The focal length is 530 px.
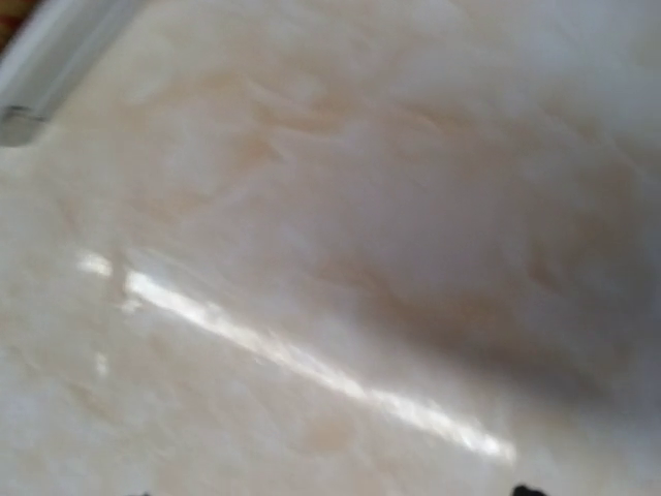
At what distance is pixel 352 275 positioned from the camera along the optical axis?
159 millimetres

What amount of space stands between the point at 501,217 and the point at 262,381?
3.61 inches

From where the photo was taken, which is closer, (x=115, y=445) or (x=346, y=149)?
(x=346, y=149)

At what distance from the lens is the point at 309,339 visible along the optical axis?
165mm

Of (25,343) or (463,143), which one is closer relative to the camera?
(463,143)

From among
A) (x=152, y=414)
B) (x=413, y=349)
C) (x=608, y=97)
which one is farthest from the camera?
(x=152, y=414)

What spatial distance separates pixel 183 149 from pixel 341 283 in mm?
69

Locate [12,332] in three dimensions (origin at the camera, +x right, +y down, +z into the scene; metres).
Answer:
(-0.133, 0.035, 0.203)

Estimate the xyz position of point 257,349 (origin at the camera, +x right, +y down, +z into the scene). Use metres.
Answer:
(-0.022, 0.033, 0.170)

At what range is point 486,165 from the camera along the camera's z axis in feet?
0.47

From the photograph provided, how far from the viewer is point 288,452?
17.1 centimetres

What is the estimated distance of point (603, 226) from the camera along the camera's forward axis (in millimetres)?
137

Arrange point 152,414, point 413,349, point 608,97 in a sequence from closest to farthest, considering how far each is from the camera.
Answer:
point 608,97
point 413,349
point 152,414

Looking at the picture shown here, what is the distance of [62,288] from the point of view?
0.628ft

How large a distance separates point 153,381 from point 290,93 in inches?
4.41

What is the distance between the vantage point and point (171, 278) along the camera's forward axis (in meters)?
0.18

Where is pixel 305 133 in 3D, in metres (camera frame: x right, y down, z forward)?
(-0.006, -0.035, 0.158)

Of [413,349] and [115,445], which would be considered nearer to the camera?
[413,349]

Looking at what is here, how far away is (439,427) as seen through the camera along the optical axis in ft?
0.51

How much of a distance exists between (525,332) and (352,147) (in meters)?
0.07

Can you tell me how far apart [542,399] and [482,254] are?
47mm

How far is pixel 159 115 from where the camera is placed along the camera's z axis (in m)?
0.17

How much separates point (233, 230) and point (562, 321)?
0.10m
